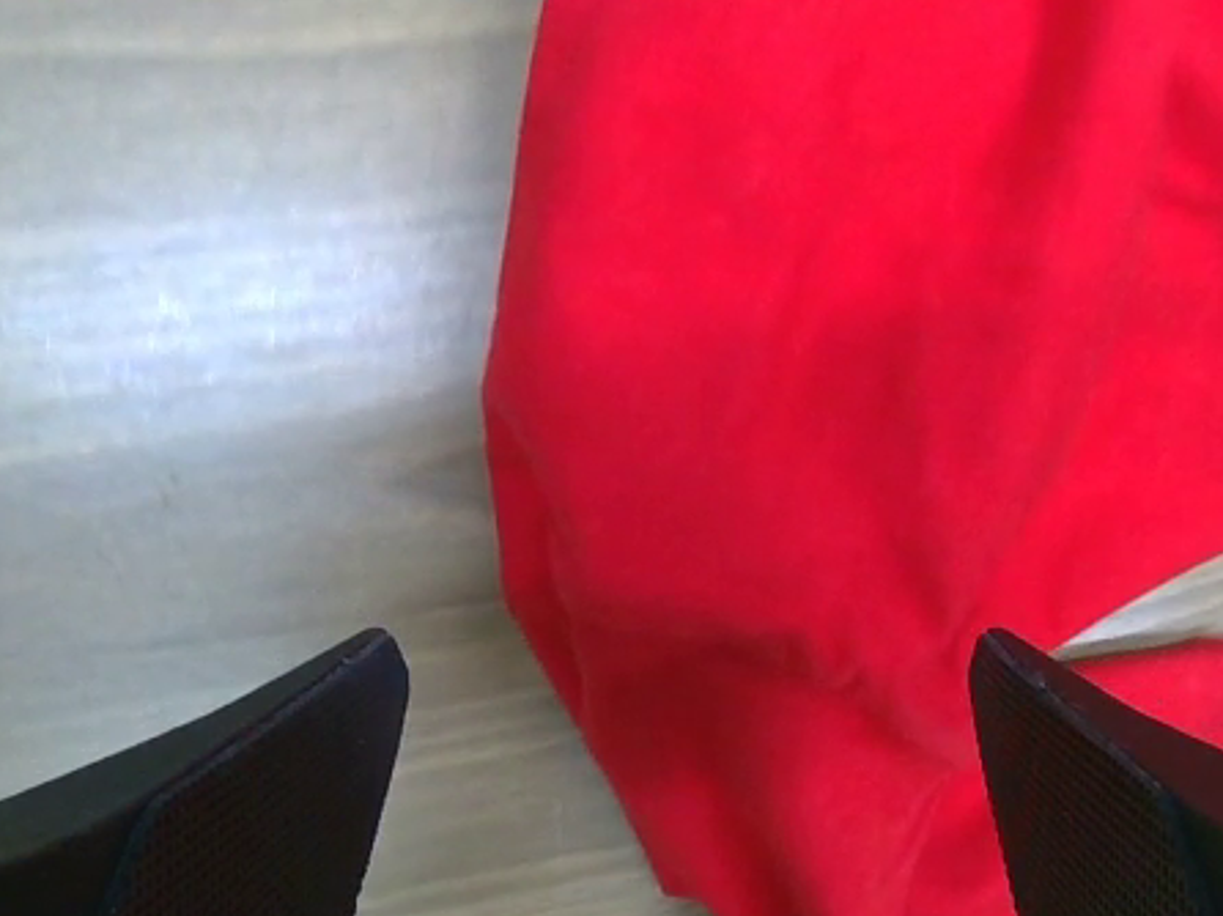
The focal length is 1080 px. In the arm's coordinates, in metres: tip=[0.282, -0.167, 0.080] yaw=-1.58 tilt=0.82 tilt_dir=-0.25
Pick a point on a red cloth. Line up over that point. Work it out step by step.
Red cloth: pixel (1007, 218)
Going straight down, the gripper lands at: (634, 607)
Error right in the image ≈ 0.068 m
Error up in the image ≈ 0.069 m
Image right, in the arm's axes = (cos(yaw), sin(yaw)) = (cos(-1.58), sin(-1.58)) = (-0.009, -1.000)
Image up, in the arm's axes = (-sin(yaw), cos(yaw)) = (1.000, -0.009)
Move = error right * image right + error up * image up = 0.068 * (-0.009, -1.000) + 0.069 * (1.000, -0.009) = (0.068, -0.069) m
Goal = tip + move = (0.282, -0.167) + (0.068, -0.069) = (0.350, -0.236) m
Length of the move = sqrt(0.068^2 + (-0.069)^2) = 0.097 m
Lined up before the move (within 0.02 m)? 0.097 >= 0.02, so no
